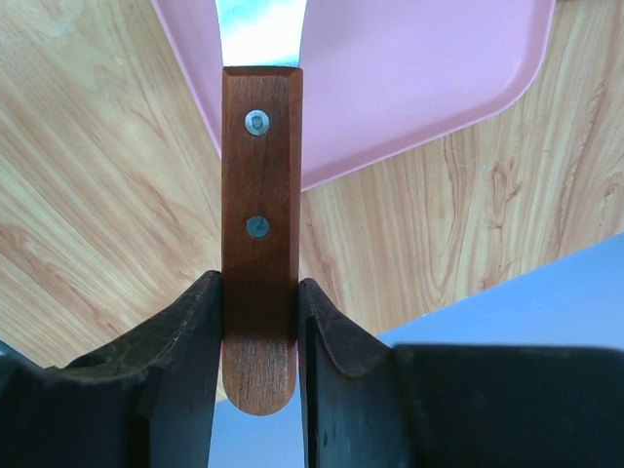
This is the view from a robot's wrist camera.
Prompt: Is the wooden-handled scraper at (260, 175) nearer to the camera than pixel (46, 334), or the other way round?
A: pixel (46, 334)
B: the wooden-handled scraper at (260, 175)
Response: B

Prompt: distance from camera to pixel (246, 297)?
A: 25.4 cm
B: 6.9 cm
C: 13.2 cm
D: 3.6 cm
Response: C

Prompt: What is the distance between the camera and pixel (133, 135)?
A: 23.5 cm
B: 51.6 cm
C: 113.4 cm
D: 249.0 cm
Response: A

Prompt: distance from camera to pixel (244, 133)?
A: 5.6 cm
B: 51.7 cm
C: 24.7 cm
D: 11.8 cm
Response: D

